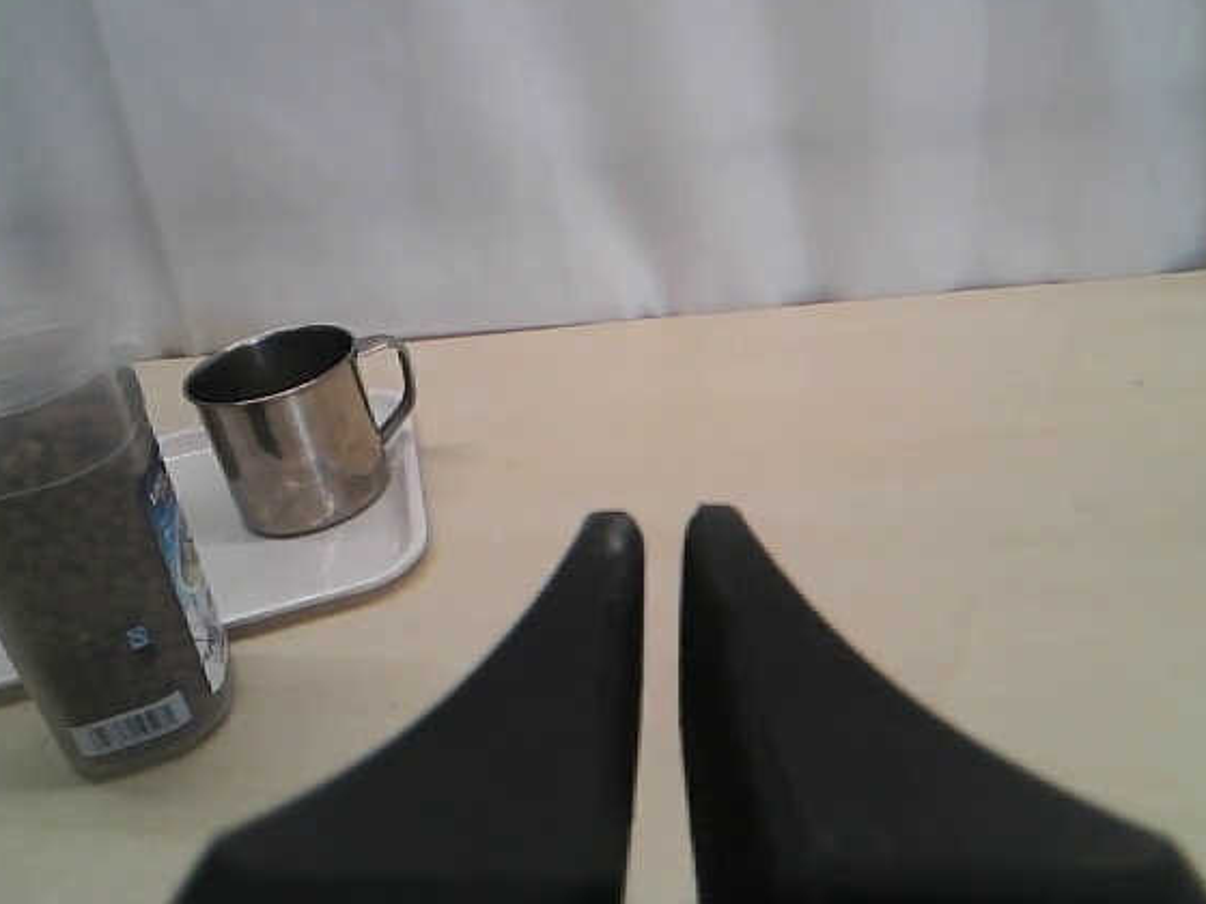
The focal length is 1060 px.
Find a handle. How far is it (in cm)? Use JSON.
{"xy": [380, 343], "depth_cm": 63.3}
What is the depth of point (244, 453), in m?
0.54
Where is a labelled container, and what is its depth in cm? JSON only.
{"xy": [59, 515], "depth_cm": 36.9}
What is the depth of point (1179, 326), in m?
0.66
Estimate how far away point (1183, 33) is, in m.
0.67
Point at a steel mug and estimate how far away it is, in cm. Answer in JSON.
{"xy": [298, 442], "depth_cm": 53.6}
